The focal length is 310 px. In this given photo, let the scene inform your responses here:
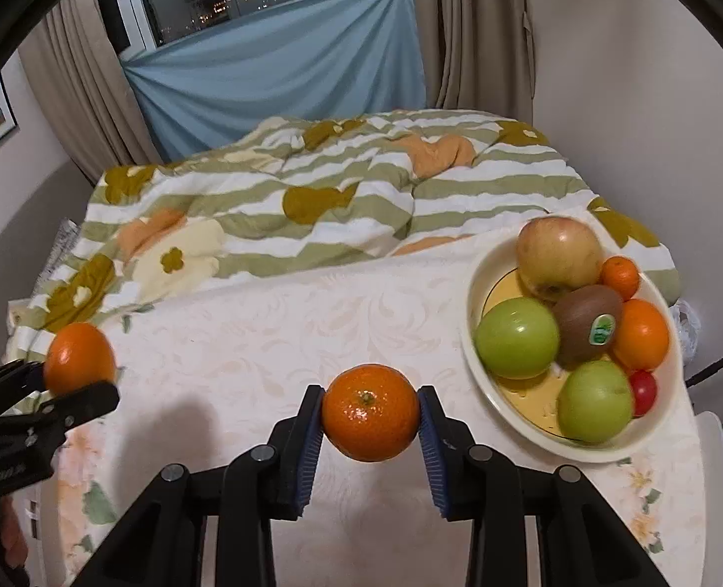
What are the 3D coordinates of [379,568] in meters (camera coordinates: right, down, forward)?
(0.010, 0.165, 0.128)

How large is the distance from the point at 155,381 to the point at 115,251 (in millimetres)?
739

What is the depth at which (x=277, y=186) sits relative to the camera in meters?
0.69

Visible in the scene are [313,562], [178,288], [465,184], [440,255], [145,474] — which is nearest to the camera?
[313,562]

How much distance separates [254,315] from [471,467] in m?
0.24

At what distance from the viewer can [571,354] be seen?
0.535ft

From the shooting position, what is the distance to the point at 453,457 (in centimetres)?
7.2

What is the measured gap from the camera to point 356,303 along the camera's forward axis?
258 mm

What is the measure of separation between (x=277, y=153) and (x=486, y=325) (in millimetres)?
930

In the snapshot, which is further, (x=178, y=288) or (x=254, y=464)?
(x=178, y=288)

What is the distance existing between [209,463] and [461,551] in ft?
0.62

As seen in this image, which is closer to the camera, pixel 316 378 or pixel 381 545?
pixel 381 545

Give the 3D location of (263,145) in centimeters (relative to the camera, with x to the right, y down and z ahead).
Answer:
(-33.6, -51.5, 93.2)

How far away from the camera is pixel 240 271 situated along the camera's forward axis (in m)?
0.57

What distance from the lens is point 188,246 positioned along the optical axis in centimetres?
63.4

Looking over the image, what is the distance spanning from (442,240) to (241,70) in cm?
124.1

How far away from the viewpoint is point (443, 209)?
2.056 feet

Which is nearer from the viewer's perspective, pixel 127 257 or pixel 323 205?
pixel 323 205

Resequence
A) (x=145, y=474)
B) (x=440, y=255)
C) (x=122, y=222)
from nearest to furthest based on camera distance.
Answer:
(x=145, y=474) < (x=440, y=255) < (x=122, y=222)

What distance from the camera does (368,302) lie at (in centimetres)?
25.7

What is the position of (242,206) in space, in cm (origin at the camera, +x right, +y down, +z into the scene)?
(-29.3, -21.9, 69.8)

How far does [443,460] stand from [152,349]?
0.31 meters

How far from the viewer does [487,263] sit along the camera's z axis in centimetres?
22.7
